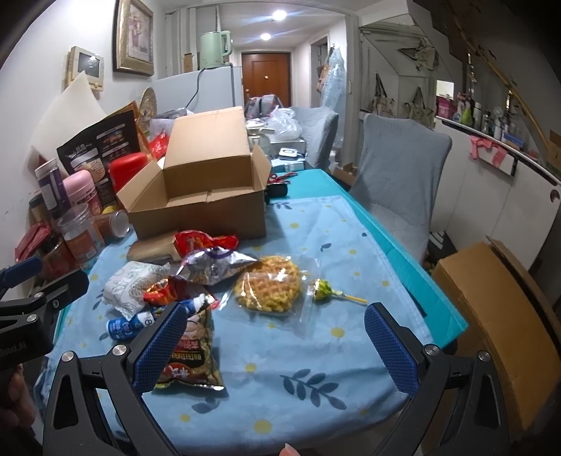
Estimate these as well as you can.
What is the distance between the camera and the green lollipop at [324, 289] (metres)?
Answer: 0.26 m
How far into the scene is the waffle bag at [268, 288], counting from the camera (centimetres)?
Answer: 25 cm
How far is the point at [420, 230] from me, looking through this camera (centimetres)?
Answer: 80 cm
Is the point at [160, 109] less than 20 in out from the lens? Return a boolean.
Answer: false
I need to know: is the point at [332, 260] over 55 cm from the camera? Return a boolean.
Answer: false
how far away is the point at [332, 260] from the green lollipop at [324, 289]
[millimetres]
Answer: 80 mm
